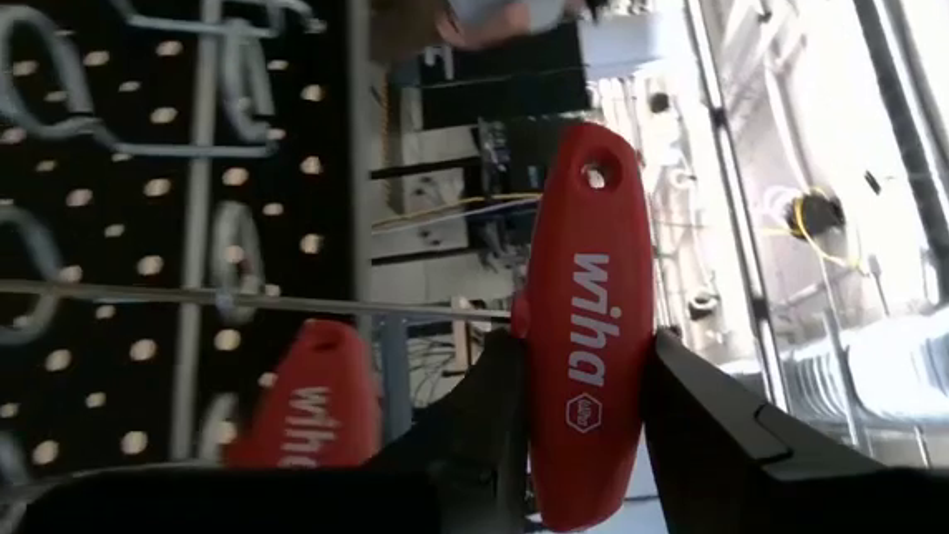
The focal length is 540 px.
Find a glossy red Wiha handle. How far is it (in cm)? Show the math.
Location: (584, 305)
Endpoints: (583, 125), (583, 528)
Size in pixels = 528 - 125 = 403 px
True size ≈ 7.3 cm
Distance = focal length · true size / size in pixels = 540 · 7.3 / 403 = 9.8 cm
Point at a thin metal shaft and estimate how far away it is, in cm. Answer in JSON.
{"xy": [97, 292], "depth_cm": 16.3}
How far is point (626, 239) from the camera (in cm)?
9.6
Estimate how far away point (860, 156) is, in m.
2.99
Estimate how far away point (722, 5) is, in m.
3.83
